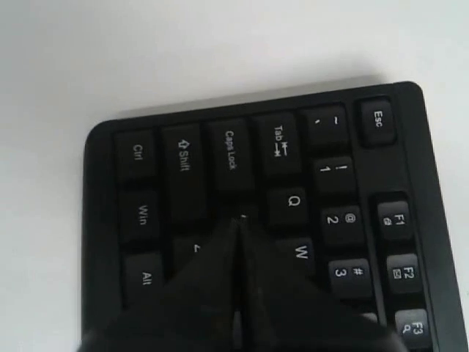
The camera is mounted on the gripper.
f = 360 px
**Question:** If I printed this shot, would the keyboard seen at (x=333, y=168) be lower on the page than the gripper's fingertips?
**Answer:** No.

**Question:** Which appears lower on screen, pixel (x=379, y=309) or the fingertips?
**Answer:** Pixel (x=379, y=309).

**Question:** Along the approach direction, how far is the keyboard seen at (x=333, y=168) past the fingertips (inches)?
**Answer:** About 1.0 inches.

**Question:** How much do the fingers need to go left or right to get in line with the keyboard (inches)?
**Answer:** Right: 1.4 inches.

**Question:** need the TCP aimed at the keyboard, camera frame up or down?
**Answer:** Up.

